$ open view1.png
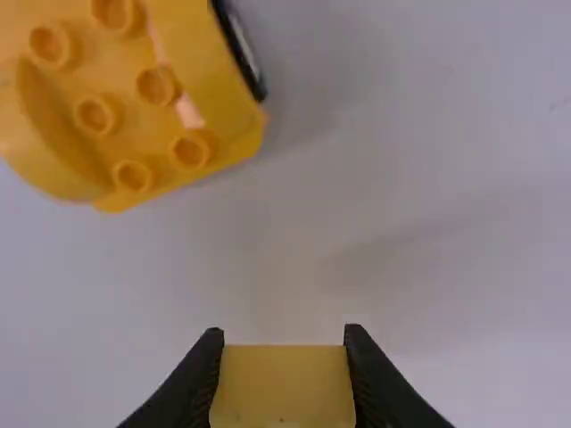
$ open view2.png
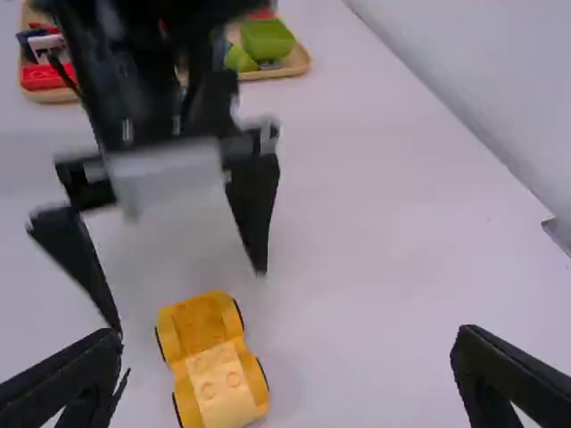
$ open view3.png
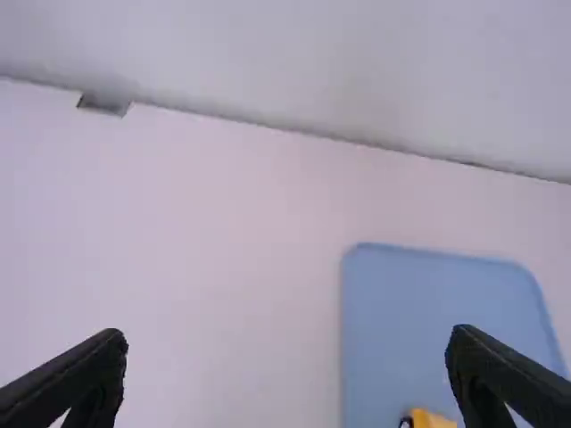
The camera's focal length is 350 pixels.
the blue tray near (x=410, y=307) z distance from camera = 0.424m
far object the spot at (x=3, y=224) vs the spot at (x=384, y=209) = The spot at (x=384, y=209)
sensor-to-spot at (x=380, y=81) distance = 0.467m
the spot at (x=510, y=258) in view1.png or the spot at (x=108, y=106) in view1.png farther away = The spot at (x=510, y=258) in view1.png
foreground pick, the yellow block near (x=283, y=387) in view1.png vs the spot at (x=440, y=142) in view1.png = The yellow block near (x=283, y=387) in view1.png
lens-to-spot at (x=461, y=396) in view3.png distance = 0.087m
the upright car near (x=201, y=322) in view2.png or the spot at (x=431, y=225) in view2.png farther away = The spot at (x=431, y=225) in view2.png
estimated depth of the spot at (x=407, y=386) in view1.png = 0.062m
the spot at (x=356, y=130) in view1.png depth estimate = 0.103m
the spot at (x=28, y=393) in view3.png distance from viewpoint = 0.061m
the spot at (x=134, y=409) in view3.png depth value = 0.322m
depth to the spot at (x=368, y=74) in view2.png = 0.539m
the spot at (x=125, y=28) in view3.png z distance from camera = 0.426m
